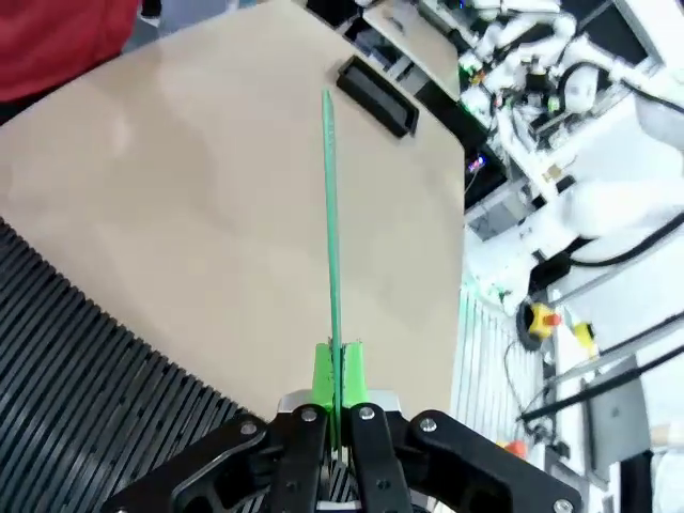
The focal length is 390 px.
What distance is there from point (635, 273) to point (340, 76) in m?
3.007

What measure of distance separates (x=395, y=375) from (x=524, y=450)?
0.384 meters

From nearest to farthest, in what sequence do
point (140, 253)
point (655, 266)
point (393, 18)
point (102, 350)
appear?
point (102, 350) < point (140, 253) < point (393, 18) < point (655, 266)

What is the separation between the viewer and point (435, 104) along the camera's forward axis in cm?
169.4

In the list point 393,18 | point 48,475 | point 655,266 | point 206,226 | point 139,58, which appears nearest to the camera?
point 48,475

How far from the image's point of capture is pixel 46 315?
0.690 feet

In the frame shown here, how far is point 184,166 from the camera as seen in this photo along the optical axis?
1.230ft

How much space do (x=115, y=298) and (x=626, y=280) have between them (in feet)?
11.018

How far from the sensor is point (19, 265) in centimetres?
20.8

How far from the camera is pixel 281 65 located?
0.590m

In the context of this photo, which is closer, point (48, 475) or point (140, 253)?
point (48, 475)

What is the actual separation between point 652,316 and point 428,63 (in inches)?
102.21

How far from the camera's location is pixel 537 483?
0.248ft

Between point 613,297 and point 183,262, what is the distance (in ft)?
10.897

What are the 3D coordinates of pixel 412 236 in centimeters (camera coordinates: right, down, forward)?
(10.7, -3.9, 58.2)

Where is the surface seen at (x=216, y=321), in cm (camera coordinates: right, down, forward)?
(-10.8, 5.1, 32.1)

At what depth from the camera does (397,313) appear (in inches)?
18.80

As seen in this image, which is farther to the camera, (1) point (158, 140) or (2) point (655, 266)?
(2) point (655, 266)

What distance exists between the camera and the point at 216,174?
398mm

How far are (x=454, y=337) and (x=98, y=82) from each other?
1.863ft

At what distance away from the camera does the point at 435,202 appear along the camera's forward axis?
0.688 meters

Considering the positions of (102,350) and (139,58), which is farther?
(139,58)

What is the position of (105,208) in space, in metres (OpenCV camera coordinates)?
(-0.209, -0.047, 0.297)
